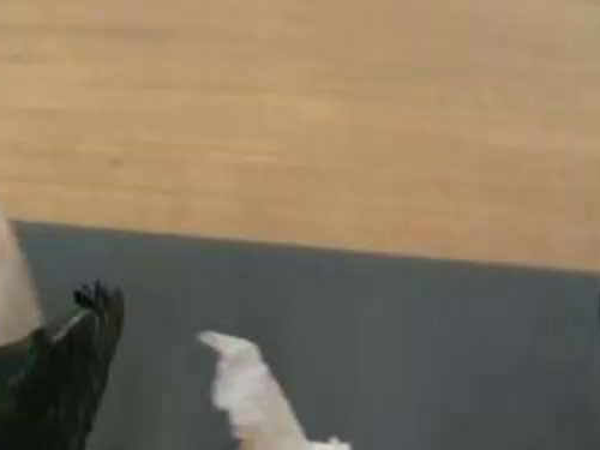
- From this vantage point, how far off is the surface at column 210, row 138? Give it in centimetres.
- Its depth is about 28.1 centimetres.
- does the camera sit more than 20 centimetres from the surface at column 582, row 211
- yes
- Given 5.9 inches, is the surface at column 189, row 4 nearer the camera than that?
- no
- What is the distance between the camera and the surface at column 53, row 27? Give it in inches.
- Somewhere near 13.3 inches.
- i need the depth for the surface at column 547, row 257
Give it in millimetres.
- Close to 250 millimetres.
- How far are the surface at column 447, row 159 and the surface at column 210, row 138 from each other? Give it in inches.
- 4.5 inches
